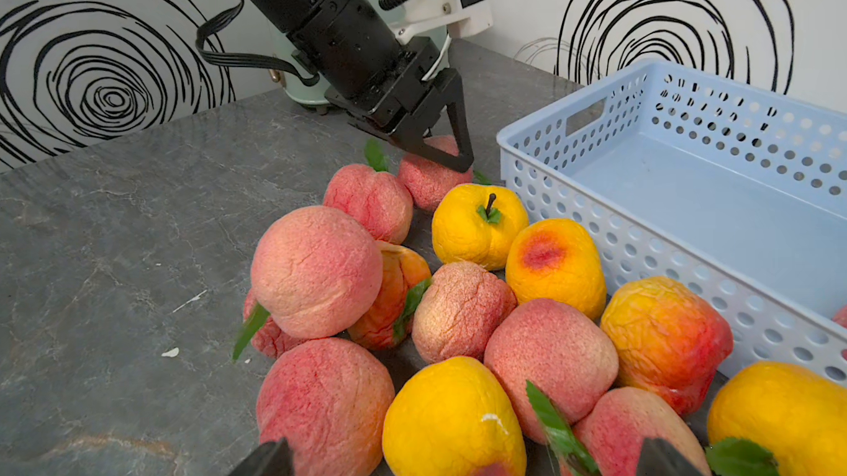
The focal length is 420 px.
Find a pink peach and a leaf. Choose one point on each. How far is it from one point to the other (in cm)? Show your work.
Pink peach: at (325, 395), depth ≈ 19.0 cm
Leaf: at (739, 460), depth ≈ 19.0 cm
Gap across the image ≈ 19.1 cm
Depth gap = 19.0 − 19.0 = 0.0 cm
Total distance = √(gap across the image² + depth gap²) = √(19.1² + 0.0²) = 19.1 cm
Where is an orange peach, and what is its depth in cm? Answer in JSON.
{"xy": [549, 349], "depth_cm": 20.7}
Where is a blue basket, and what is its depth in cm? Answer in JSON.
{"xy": [739, 190], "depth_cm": 41.2}
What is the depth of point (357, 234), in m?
0.226
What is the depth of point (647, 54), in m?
0.576
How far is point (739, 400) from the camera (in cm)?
20.7
